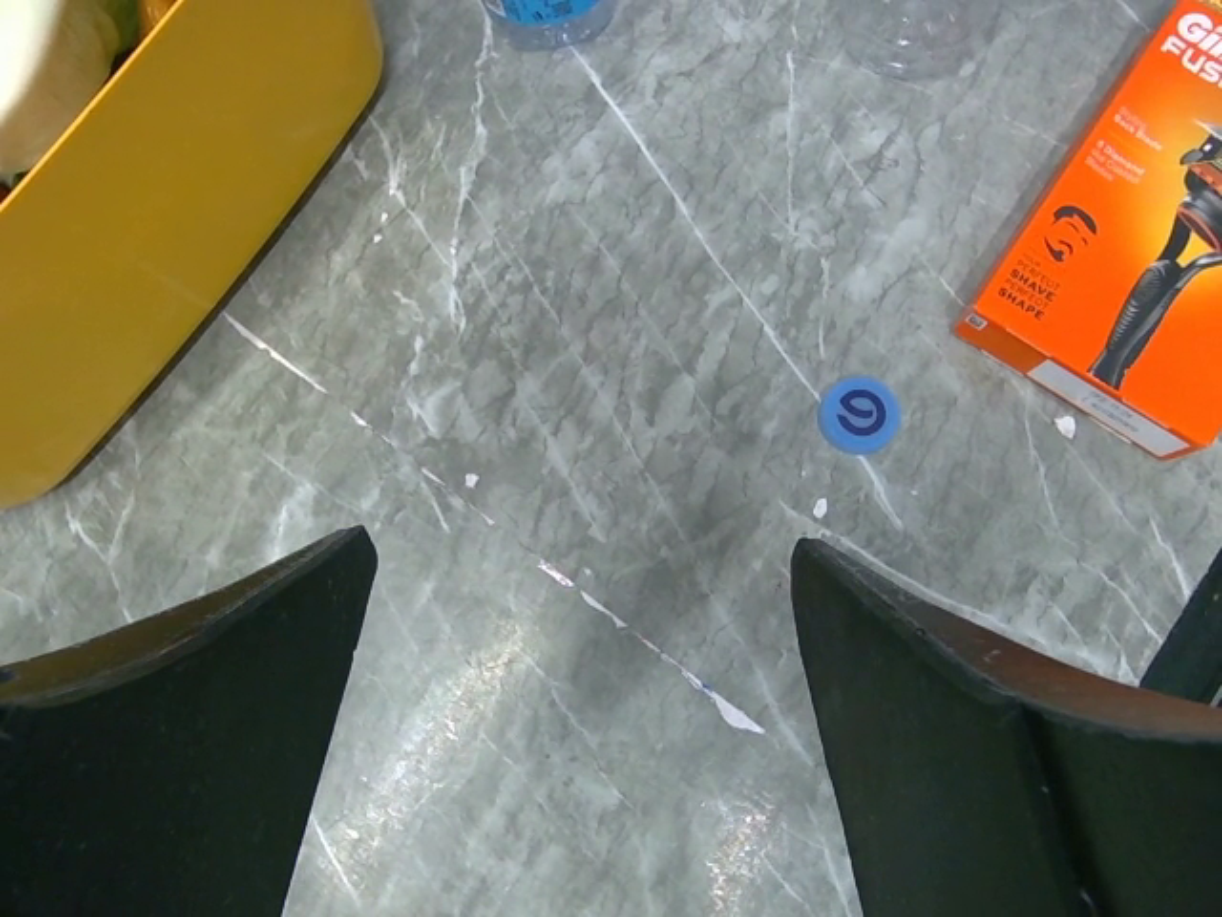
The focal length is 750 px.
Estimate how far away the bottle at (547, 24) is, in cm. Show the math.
Physical size ≈ 5.4 cm
Edges: (497, 24), (608, 24)
Apparent size = 608 − 497 = 111 px
Depth = focal length × physical size / apparent size = 750 × 5.4 / 111 = 36.5 cm
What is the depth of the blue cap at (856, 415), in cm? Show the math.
Physical size ≈ 3.3 cm
Edges: (820, 415), (900, 415)
Apparent size = 900 − 820 = 80 px
Depth = focal length × physical size / apparent size = 750 × 3.3 / 80 = 30.9 cm
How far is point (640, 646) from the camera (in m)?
0.29
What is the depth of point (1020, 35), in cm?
34.3
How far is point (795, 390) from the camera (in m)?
0.31
